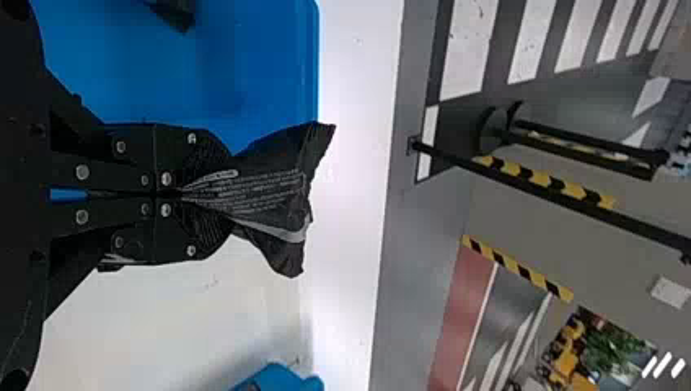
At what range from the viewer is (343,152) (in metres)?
0.425

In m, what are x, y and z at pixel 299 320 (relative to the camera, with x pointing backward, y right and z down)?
(-0.498, -0.066, 0.178)

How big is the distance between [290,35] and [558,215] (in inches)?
89.67

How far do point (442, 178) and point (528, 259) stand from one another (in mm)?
830

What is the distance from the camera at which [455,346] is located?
3.788m

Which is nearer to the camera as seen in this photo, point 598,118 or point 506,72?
point 506,72

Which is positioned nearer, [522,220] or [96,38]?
[96,38]

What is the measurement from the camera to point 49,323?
0.943 ft

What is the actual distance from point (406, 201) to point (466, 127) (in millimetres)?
602

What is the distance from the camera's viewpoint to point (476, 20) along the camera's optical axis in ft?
5.795

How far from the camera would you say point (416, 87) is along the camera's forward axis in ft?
5.456

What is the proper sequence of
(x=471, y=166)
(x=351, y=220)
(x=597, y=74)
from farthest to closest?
1. (x=597, y=74)
2. (x=471, y=166)
3. (x=351, y=220)

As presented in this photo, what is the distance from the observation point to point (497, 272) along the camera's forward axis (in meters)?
3.731

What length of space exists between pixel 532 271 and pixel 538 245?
0.659ft

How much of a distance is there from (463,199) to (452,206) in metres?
0.137

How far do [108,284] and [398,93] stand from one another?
1.469 metres

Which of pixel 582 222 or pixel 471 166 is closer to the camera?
pixel 471 166

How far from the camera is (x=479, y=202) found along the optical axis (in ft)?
8.148

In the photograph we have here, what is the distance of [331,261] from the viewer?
1.623 ft

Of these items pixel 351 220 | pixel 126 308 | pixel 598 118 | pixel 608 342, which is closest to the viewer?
pixel 126 308

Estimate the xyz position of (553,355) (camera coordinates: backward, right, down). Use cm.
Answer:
(-809.7, 480.5, 375.9)

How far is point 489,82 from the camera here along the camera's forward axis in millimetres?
2101

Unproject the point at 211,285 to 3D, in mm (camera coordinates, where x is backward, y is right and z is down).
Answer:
(-377, -144, 98)
